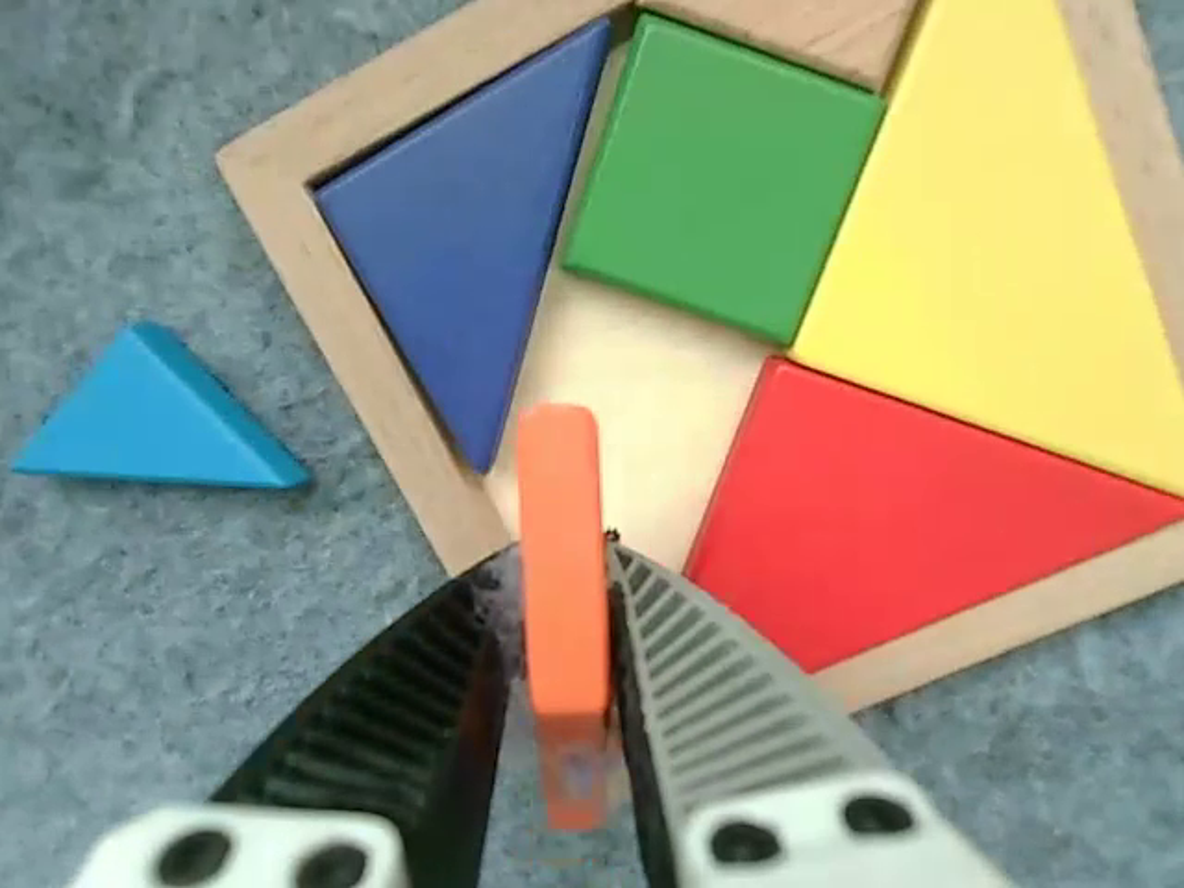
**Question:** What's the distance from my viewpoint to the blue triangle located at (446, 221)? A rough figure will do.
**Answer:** 5 in

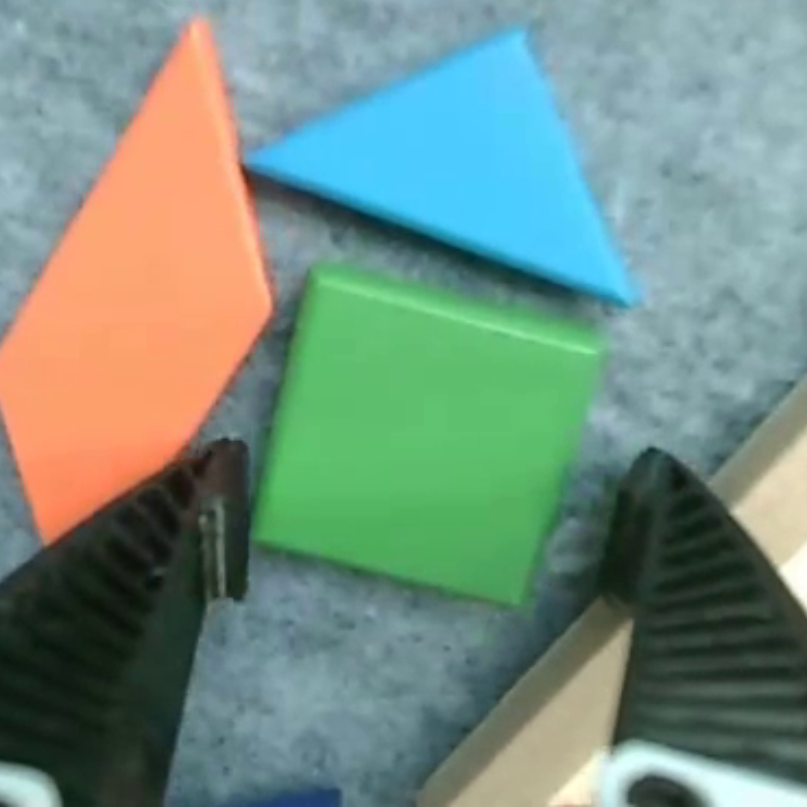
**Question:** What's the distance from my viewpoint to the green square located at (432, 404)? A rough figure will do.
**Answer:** 5 in

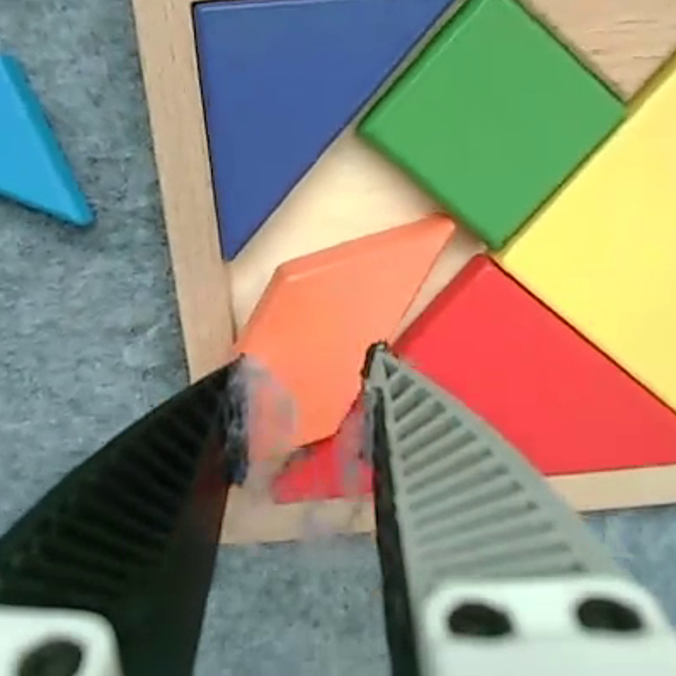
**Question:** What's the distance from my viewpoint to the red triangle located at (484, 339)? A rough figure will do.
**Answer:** 6 in

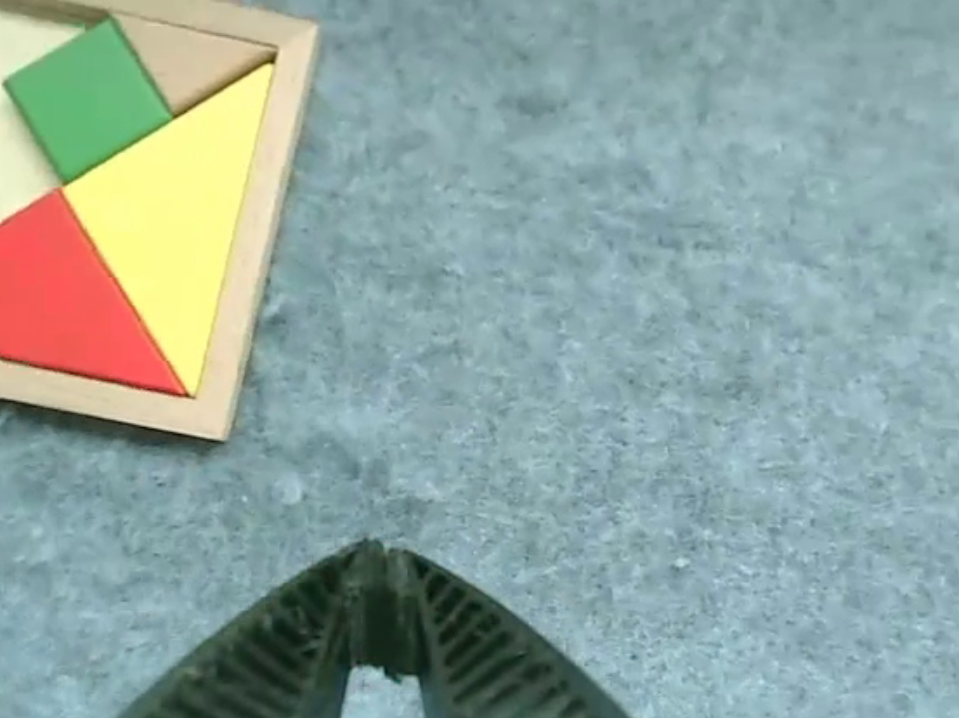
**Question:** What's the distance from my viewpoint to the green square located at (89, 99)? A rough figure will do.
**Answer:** 9 in

